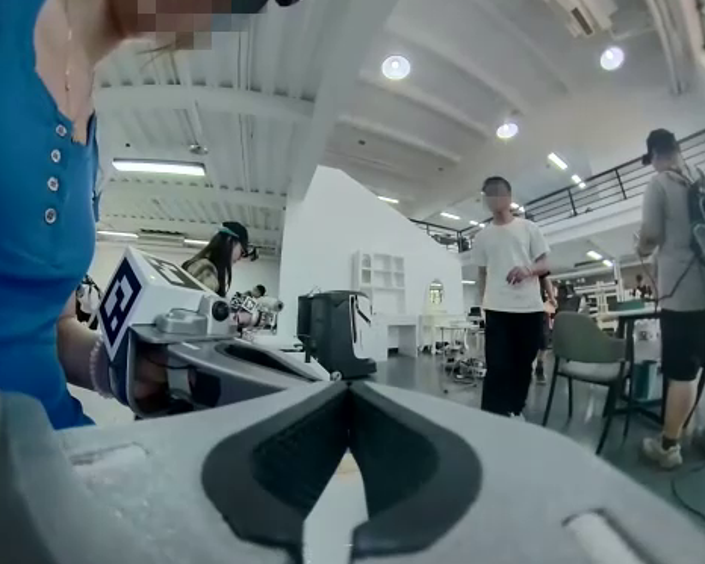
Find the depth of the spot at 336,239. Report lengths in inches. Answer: 156.3 inches
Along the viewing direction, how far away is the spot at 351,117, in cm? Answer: 555.4 centimeters
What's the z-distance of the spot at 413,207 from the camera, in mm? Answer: 9049 millimeters
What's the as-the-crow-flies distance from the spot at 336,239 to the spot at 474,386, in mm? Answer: 3045 millimeters
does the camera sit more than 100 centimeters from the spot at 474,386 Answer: yes
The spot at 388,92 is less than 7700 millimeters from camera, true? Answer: yes
